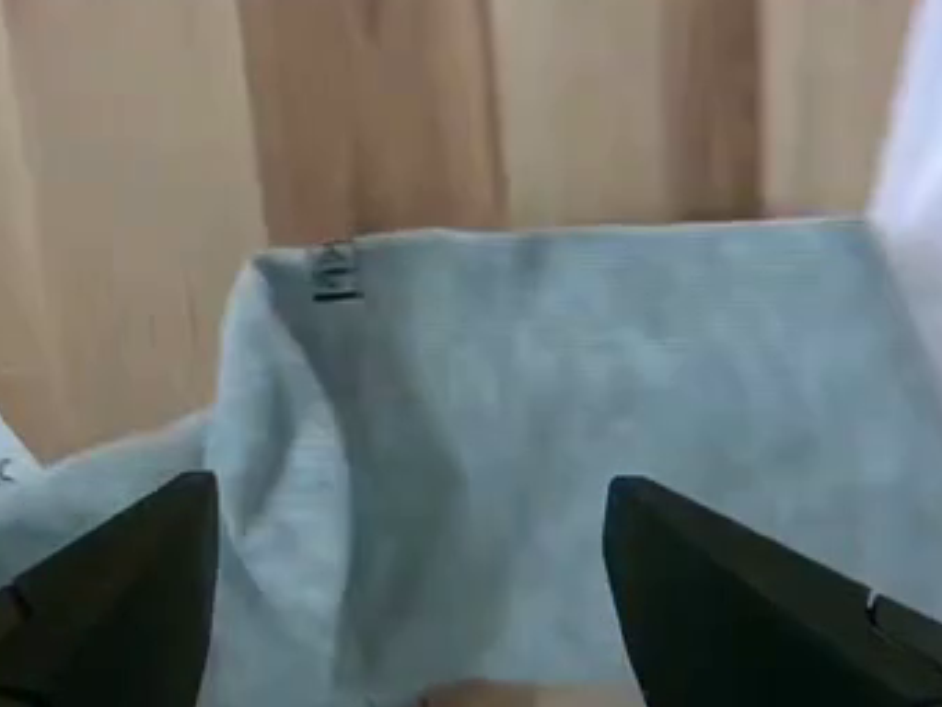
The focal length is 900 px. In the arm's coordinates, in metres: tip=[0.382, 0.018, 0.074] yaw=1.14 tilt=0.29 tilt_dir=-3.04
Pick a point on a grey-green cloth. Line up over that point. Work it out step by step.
Grey-green cloth: pixel (559, 470)
Spot straight below the gripper: (439, 461)
Error right in the picture ≈ 0.021 m
Error up in the picture ≈ -0.002 m
Picture right, in the arm's axes = (cos(yaw), sin(yaw)) = (cos(1.14), sin(1.14)) = (0.418, 0.909)
Picture up, in the arm's axes = (-sin(yaw), cos(yaw)) = (-0.909, 0.418)
Move = error right × picture right + error up × picture up = 0.021 × (0.418, 0.909) + (-0.002) × (-0.909, 0.418) = (0.011, 0.018) m
Goal = tip + move = (0.382, 0.018) + (0.011, 0.018) = (0.393, 0.036) m
Length of the move = √(0.011² + 0.018²) = 0.021 m
Lined up to begin with (within 0.02 m)? 0.021 ≥ 0.02, so no
